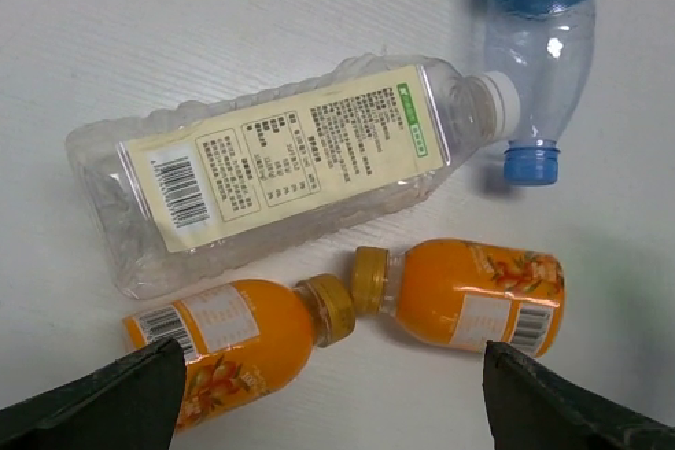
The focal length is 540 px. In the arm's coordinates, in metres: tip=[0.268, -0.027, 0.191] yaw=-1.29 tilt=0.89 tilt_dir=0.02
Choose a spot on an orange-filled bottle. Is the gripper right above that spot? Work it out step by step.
Orange-filled bottle: pixel (249, 334)
Spot straight below the gripper: (266, 318)
Gap right in the picture ≈ -0.009 m
Gap up in the picture ≈ -0.008 m
Picture right, in the arm's axes = (cos(yaw), sin(yaw)) = (cos(-1.29), sin(-1.29)) = (0.277, -0.961)
Picture up, in the arm's axes = (-sin(yaw), cos(yaw)) = (0.961, 0.277)
Move = gap right · picture right + gap up · picture up = -0.009 · (0.277, -0.961) + (-0.008) · (0.961, 0.277) = (-0.010, 0.006) m
Goal = tip + move = (0.268, -0.027) + (-0.010, 0.006) = (0.258, -0.021) m
Distance to move = √((-0.010)² + 0.006²) = 0.012 m
Lined up (within 0.02 m)? 0.012 < 0.02, so yes
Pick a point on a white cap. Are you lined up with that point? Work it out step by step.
White cap: pixel (505, 98)
Spot straight below the gripper: (266, 318)
Gap right in the picture ≈ 0.130 m
Gap up in the picture ≈ 0.119 m
Picture right, in the arm's axes = (cos(yaw), sin(yaw)) = (cos(-1.29), sin(-1.29)) = (0.277, -0.961)
Picture up, in the arm's axes = (-sin(yaw), cos(yaw)) = (0.961, 0.277)
Move = gap right · picture right + gap up · picture up = 0.130 · (0.277, -0.961) + 0.119 · (0.961, 0.277) = (0.150, -0.092) m
Goal = tip + move = (0.268, -0.027) + (0.150, -0.092) = (0.418, -0.119) m
Distance to move = √(0.150² + (-0.092)²) = 0.176 m
Lined up (within 0.02 m)? 0.176 ≥ 0.02, so no
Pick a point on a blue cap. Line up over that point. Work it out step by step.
Blue cap: pixel (530, 166)
Spot straight below the gripper: (266, 318)
Gap right in the picture ≈ 0.158 m
Gap up in the picture ≈ 0.086 m
Picture right, in the arm's axes = (cos(yaw), sin(yaw)) = (cos(-1.29), sin(-1.29)) = (0.277, -0.961)
Picture up, in the arm's axes = (-sin(yaw), cos(yaw)) = (0.961, 0.277)
Move = gap right · picture right + gap up · picture up = 0.158 · (0.277, -0.961) + 0.086 · (0.961, 0.277) = (0.126, -0.128) m
Goal = tip + move = (0.268, -0.027) + (0.126, -0.128) = (0.394, -0.155) m
Distance to move = √(0.126² + (-0.128)²) = 0.180 m
Lined up before moving (within 0.02 m)? 0.180 ≥ 0.02, so no
